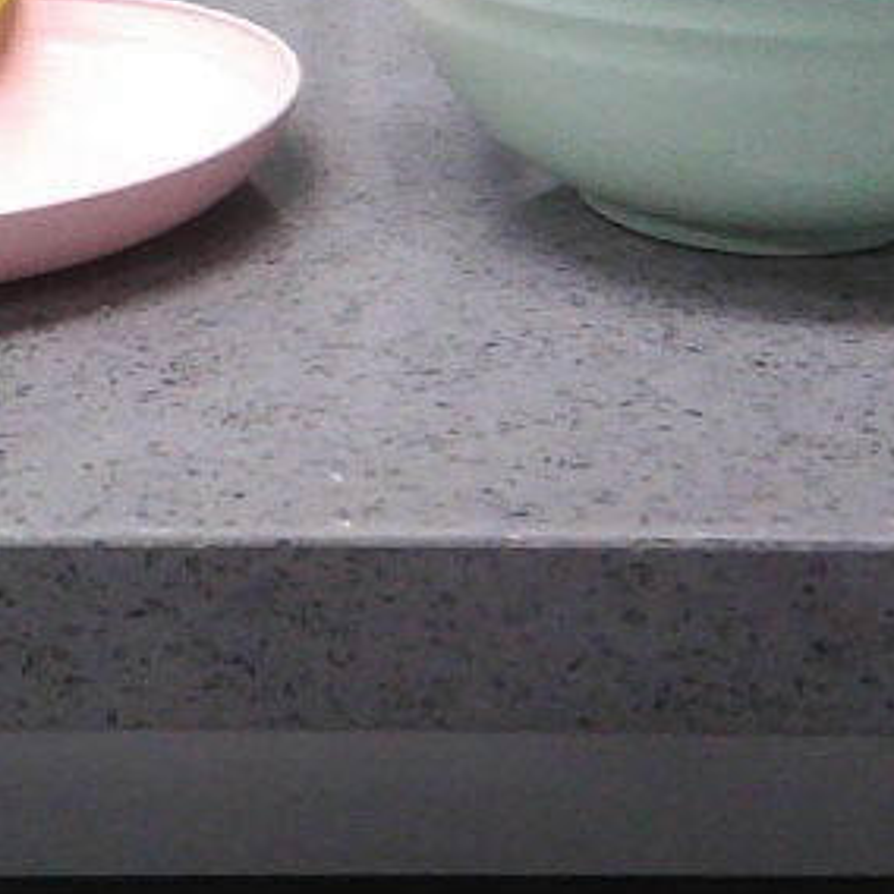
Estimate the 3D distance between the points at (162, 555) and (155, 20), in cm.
24.5
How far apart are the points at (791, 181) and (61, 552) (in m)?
0.16
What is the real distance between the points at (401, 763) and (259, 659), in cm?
4.9
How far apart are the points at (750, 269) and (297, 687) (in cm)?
15.2
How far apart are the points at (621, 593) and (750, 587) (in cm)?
2.1
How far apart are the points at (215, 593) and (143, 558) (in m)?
0.01
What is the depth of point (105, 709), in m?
0.26
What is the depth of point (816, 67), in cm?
28.6
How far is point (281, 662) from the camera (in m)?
0.26
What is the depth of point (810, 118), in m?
0.29
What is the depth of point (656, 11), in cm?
29.0
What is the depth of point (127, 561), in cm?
25.3
